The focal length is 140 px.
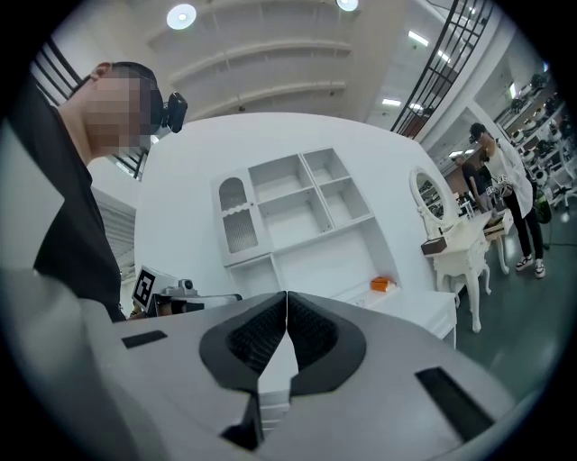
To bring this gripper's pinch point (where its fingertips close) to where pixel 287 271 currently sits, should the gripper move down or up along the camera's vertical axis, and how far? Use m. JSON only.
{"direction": "down", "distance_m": 0.262}

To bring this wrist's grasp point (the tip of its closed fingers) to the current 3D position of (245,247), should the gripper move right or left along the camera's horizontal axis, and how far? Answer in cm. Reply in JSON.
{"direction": "left", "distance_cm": 25.1}

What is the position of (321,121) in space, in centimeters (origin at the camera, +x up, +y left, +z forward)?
(131.8, -39.7, 138.2)

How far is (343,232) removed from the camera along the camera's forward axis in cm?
100.3

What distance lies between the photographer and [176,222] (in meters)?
1.132

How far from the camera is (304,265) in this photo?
0.983 meters

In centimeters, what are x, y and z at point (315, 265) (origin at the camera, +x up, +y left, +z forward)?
(-26.9, -19.5, 98.0)

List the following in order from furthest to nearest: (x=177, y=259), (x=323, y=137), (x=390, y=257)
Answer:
1. (x=323, y=137)
2. (x=177, y=259)
3. (x=390, y=257)

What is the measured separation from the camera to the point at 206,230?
1080mm

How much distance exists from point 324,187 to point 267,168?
0.455m

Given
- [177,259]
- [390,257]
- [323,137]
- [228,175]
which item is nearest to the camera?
[390,257]

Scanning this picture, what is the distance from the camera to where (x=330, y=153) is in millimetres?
1009

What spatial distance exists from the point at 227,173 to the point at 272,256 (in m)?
0.694

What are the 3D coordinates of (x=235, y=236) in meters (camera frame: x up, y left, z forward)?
(-0.046, 0.329, 0.810)

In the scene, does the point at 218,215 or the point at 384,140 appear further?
the point at 384,140

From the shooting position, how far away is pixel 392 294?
0.671 metres

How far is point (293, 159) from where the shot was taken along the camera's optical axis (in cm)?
98.4

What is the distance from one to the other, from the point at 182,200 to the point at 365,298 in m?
1.833

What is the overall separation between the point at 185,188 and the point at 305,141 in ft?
4.470

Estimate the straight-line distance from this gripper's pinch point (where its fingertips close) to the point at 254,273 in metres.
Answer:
0.951

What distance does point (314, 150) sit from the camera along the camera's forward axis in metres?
0.952

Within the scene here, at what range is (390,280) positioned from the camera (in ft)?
2.469

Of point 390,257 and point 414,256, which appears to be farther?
point 414,256

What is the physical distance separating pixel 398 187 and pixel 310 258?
3.703 feet

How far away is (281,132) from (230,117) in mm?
874

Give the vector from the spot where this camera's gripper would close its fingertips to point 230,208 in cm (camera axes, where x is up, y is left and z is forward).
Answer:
(19.0, 38.4, 75.6)

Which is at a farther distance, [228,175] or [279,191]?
[279,191]
